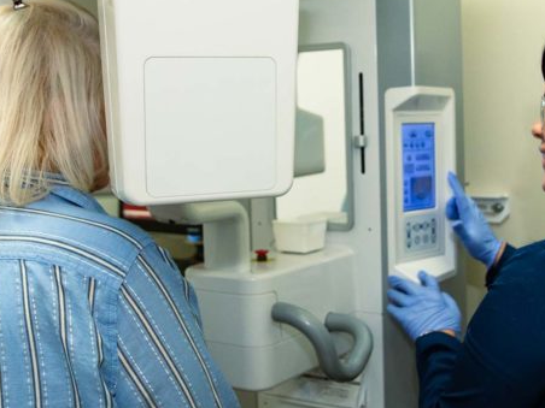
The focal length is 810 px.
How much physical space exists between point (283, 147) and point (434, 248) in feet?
2.03

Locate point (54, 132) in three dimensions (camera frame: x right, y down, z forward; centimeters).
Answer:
(-26, -9, 97)

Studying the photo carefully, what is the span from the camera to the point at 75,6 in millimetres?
1033

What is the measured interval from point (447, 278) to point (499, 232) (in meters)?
0.41

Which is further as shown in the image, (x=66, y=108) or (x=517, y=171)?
(x=517, y=171)

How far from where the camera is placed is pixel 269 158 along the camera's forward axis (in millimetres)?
1021

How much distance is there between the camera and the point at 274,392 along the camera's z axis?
5.23 ft

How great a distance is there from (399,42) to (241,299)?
0.51 m

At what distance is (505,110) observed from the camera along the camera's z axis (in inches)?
75.5

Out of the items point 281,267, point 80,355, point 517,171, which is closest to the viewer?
point 80,355

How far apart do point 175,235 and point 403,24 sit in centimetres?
113

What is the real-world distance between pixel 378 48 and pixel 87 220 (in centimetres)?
71

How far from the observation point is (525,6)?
6.16 feet

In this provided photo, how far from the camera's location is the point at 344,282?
1.51 meters

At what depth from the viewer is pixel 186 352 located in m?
0.97

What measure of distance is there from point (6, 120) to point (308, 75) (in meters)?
0.76

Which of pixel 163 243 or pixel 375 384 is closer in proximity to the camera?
pixel 375 384

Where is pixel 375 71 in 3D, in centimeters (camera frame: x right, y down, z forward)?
(18, -23, 145)

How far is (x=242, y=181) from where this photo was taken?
3.28 ft

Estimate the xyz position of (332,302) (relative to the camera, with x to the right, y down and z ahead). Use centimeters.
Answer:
(10, 18, 148)

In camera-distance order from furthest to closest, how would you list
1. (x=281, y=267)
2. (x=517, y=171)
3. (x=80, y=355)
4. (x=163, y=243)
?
1. (x=163, y=243)
2. (x=517, y=171)
3. (x=281, y=267)
4. (x=80, y=355)

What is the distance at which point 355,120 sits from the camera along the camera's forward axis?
4.86ft

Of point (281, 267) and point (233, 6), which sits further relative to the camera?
point (281, 267)
